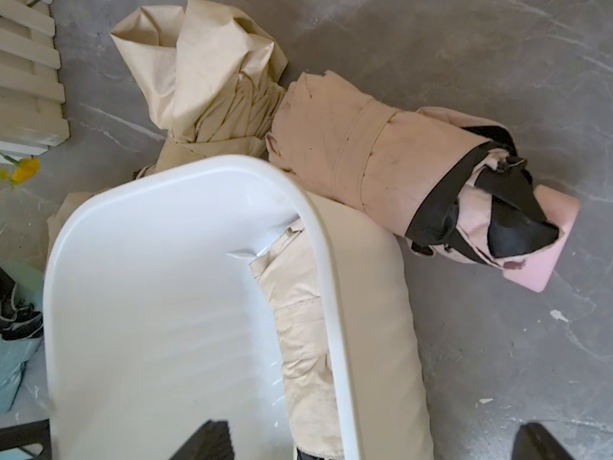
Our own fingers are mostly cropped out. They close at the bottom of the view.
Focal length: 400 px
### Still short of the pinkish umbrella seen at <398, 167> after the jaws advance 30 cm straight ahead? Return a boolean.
False

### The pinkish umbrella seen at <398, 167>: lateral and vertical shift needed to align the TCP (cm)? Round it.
For a straight-on approach to the pinkish umbrella seen at <398, 167>, shift the end effector 2 cm right and 1 cm up.

